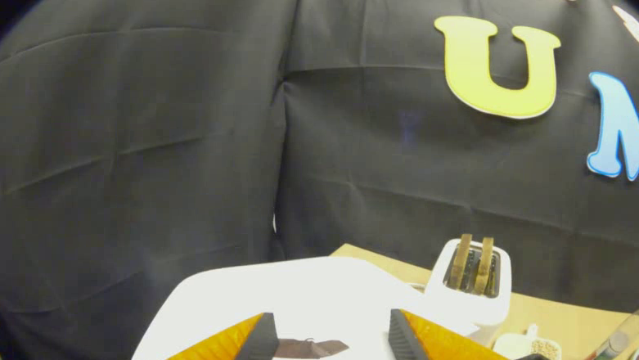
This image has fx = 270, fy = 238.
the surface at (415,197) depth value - 0.654 metres
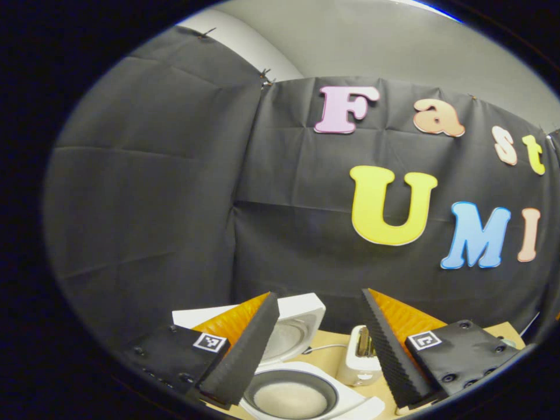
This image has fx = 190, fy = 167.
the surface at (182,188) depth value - 0.624 metres
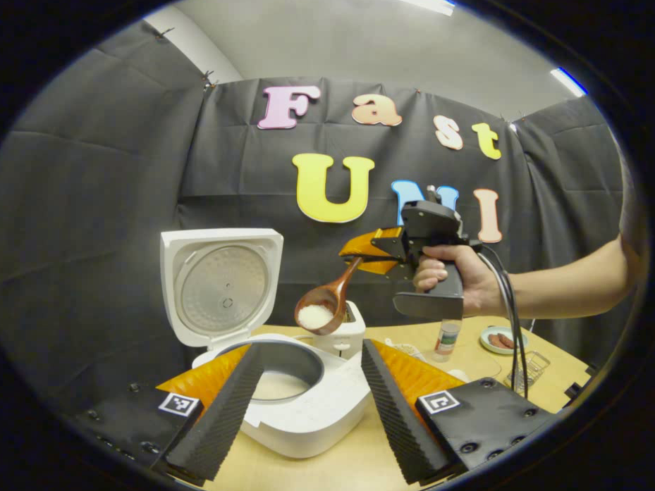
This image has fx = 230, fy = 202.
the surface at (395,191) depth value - 0.945 metres
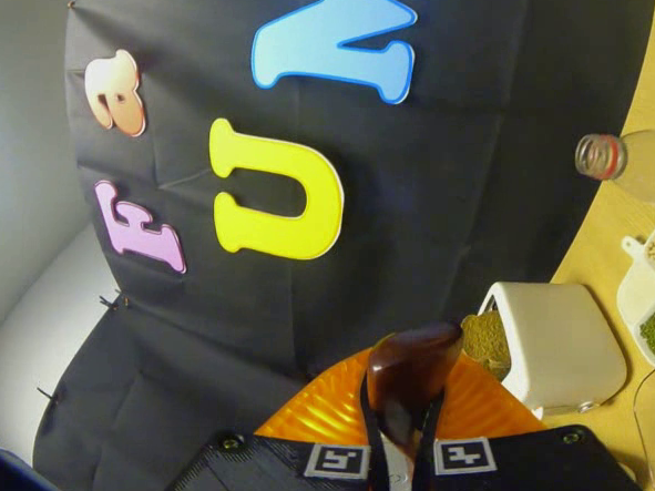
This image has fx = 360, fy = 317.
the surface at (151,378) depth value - 0.998 metres
